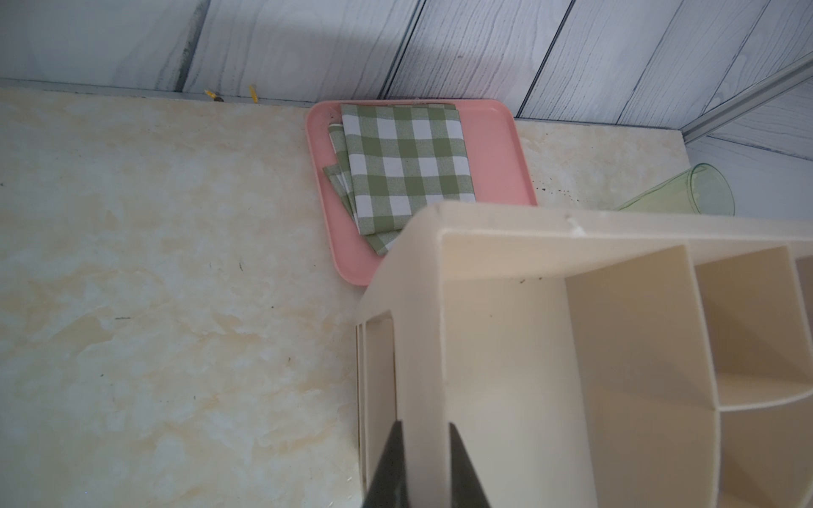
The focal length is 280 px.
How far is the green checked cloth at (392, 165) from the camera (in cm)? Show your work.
True span ≈ 15.7 cm
Edges: (350, 170), (467, 158)
Apparent span = √((467 − 350)² + (170 − 158)²) = 118 px
Distance from the camera = focal length × true span ÷ apparent span = 280 × 15.7 ÷ 118 = 37.3 cm
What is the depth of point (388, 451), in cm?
7.5
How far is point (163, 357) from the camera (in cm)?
26.8
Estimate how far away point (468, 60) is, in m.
0.34
